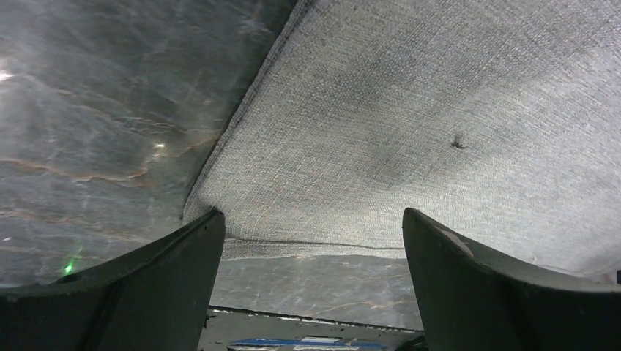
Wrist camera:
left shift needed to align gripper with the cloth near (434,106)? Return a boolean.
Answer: false
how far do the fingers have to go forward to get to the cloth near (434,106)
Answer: about 0.020 metres
